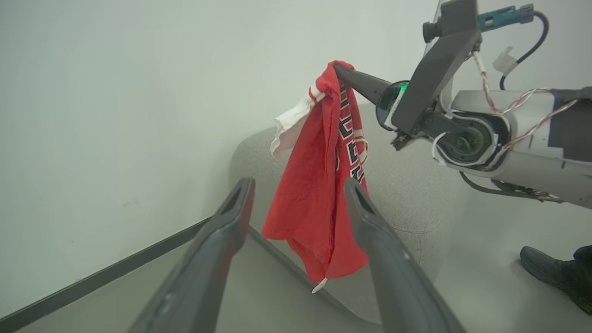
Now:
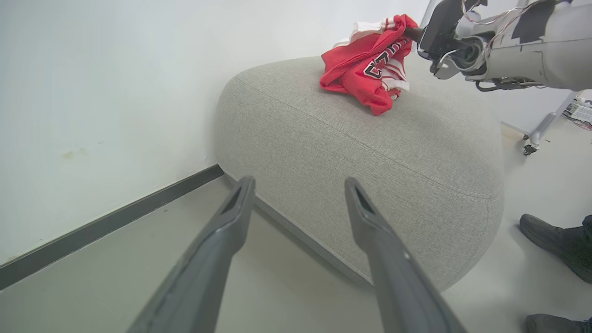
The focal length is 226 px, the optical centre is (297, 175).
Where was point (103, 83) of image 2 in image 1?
[151, 155]
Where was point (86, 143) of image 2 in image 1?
[137, 195]
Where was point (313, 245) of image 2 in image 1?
[304, 274]
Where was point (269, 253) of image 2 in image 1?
[271, 281]
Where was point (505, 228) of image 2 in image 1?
[507, 263]
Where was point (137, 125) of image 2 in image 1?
[172, 181]
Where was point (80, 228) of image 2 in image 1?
[127, 258]
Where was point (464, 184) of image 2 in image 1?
[404, 222]
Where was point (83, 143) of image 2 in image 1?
[135, 196]
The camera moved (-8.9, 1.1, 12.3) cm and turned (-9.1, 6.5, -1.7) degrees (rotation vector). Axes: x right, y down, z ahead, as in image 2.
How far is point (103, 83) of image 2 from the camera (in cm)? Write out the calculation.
Match in image 1: (151, 155)
Lens distortion: too large to triangulate
Depth ~ 35.0 cm
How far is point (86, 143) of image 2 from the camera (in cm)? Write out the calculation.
Match in image 1: (137, 195)
Lens distortion: too large to triangulate
Depth ~ 37.2 cm
